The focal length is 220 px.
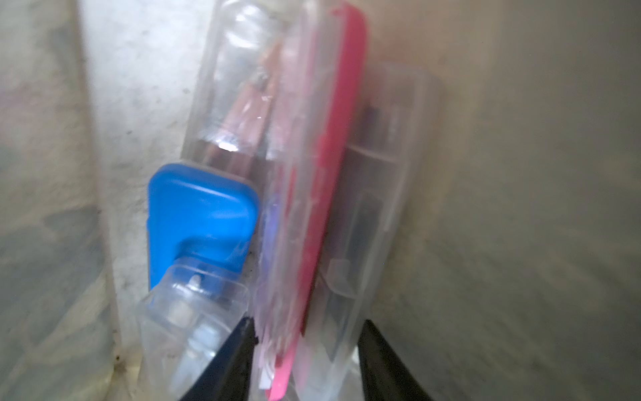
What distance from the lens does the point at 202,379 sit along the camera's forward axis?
63mm

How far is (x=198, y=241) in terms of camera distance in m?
0.099

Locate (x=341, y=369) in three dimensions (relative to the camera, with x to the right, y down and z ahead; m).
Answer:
(0.013, 0.068, 0.097)

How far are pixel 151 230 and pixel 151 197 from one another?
1.4 centimetres

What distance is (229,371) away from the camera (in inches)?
2.61

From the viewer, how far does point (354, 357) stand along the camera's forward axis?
9.5 centimetres

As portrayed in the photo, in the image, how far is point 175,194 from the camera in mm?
92

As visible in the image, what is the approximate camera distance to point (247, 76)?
8.9 cm

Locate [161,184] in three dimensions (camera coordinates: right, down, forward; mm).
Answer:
(-61, -6, 91)

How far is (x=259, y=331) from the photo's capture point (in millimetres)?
94

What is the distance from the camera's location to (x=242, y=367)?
7.8cm

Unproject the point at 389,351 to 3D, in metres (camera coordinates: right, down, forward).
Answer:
(0.025, 0.045, 0.073)

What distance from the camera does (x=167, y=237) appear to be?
98 mm
